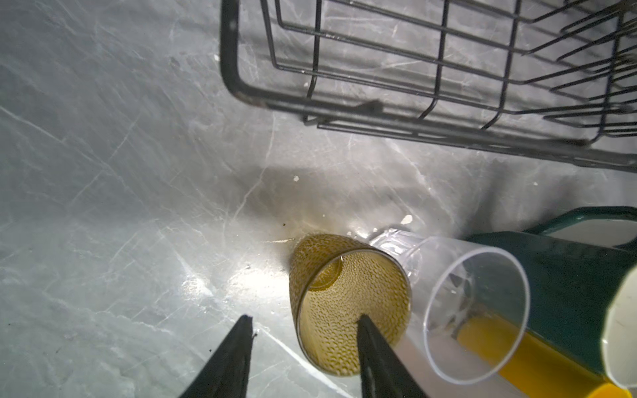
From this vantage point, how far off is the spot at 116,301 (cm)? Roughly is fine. ~17 centimetres
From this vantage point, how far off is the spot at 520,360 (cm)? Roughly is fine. ~20 centimetres
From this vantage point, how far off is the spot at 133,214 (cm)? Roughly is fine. ~17 centimetres
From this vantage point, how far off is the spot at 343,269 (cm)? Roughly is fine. ~20 centimetres
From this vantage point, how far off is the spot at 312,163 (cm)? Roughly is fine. ~19 centimetres
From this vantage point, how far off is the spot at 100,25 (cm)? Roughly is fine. ~15 centimetres
